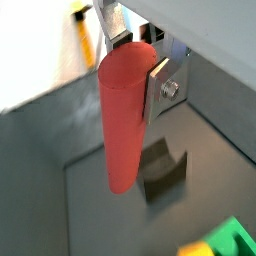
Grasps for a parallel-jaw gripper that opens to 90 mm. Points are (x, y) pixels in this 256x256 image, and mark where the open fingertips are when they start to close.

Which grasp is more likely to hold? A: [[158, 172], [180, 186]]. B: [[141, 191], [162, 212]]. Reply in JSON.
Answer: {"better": "A", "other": "off_balance"}

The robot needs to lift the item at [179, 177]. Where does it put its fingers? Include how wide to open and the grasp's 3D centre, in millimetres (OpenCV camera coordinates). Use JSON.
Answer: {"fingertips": [[166, 168], [167, 195]], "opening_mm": 61, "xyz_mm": [106, 99, 398]}

